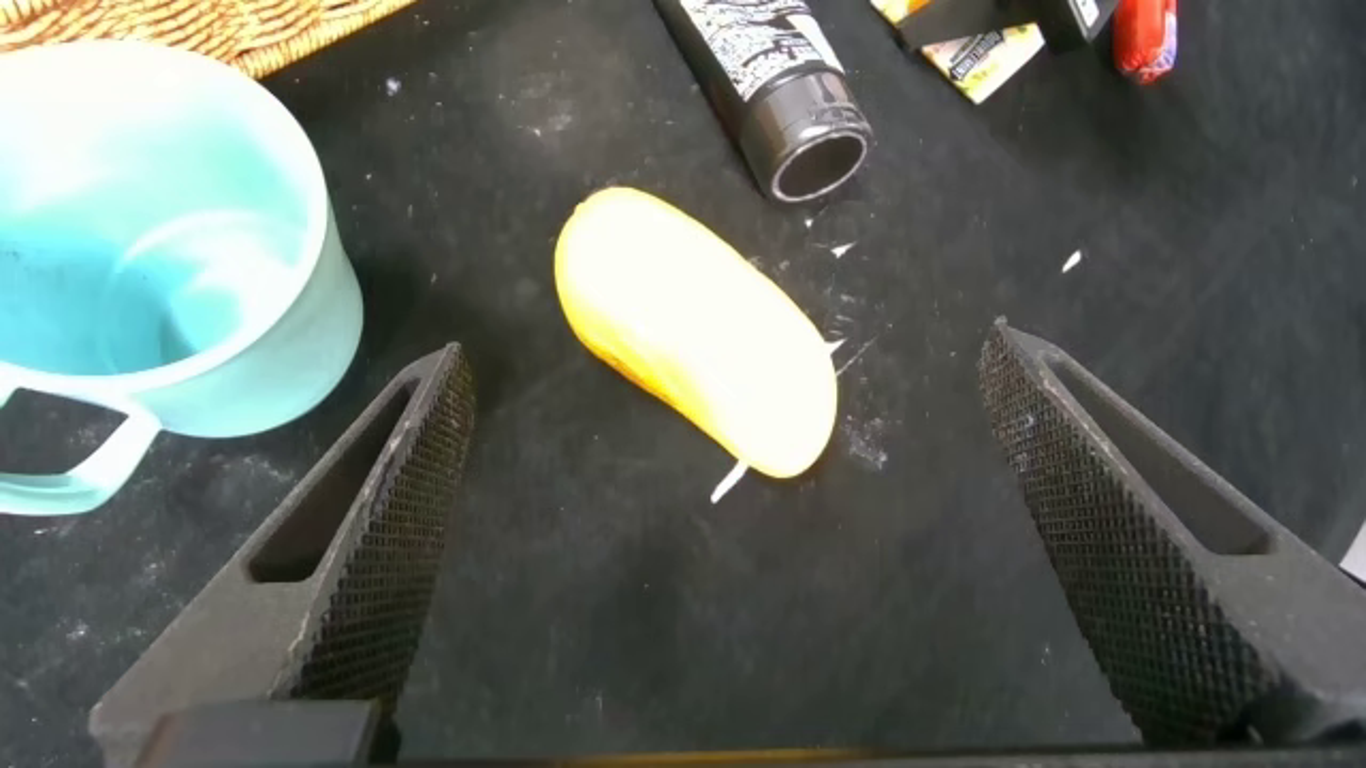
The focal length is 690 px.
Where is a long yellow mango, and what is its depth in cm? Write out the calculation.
Location: (694, 331)
Endpoints: (564, 228), (834, 424)
Size in pixels = √((834 - 564)² + (424 - 228)²) = 334 px
Physical size ≈ 11.5 cm
Depth = focal length × physical size / size in pixels = 690 × 11.5 / 334 = 23.8 cm
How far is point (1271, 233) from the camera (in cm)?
38.1
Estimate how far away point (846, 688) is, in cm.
25.5
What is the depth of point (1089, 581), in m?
0.091
